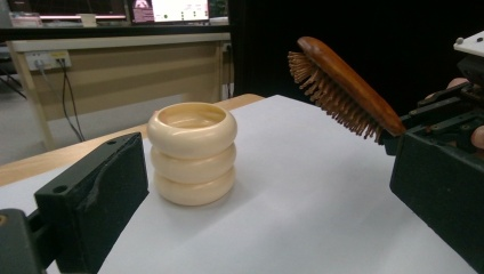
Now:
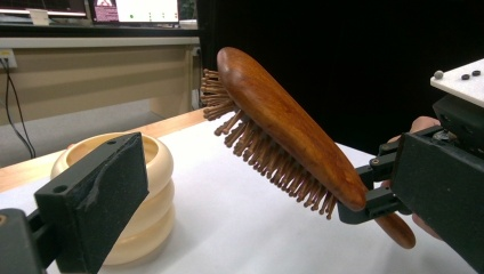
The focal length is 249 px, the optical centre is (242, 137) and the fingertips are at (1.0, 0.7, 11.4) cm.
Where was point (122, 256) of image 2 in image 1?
[197, 199]
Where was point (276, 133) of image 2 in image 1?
[340, 79]
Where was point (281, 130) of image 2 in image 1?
[343, 78]
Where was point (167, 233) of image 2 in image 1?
[230, 186]
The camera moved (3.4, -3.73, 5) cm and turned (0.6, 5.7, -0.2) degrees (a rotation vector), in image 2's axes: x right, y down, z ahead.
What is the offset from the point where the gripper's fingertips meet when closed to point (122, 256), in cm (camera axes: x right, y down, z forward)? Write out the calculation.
In image 1: (197, 199)
Lens distortion: small
Corrected for the turn = (197, 199) rotated by (-0.6, -5.7, 0.2) degrees = (170, 203)
Shift in y = 203 - 256 = -53 px
Pixels from centre = 203 - 137 = 66 px
Depth = (focal length * move down - pixels from centre * move ahead) / shift = (249 * (-3.73) - 66 * 5) / (-53) = (-928.77 - 330) / (-53) = -1258.77 / (-53) = 23.8 cm
Right of the camera ≈ -11.6 cm
Down from the camera ≈ 11.5 cm
From the fingertips = (right, down, depth) - fingertips = (-11.6, 11.5, 23.8) - (1.0, 0.7, 11.4) = (-12.6, 10.8, 12.4) cm
Between the fingers? no
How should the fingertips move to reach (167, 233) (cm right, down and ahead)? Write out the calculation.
In image 1: (230, 186)
Lens distortion: small
Corrected for the turn = (230, 186) rotated by (-0.6, -5.7, 0.2) degrees = (205, 189)
Shift in y = 189 - 233 = -44 px
Pixels from centre = 189 - 137 = 52 px
Depth = (focal length * move down - pixels from centre * move ahead) / shift = (249 * (-3.73) - 52 * 5) / (-44) = (-928.77 - 260) / (-44) = -1188.77 / (-44) = 27.0 cm
Right of the camera = (x - centre x) * depth / focal length = (167 - 242) * 27.0 / 249 = -8.1 cm
Down from the camera = (y - centre y) * depth / focal length = (233 - 137) * 27.0 / 249 = 10.4 cm
From the fingertips = (right, down, depth) - fingertips = (-8.1, 10.4, 27.0) - (1.0, 0.7, 11.4) = (-9.1, 9.7, 15.6) cm
Between the fingers? no
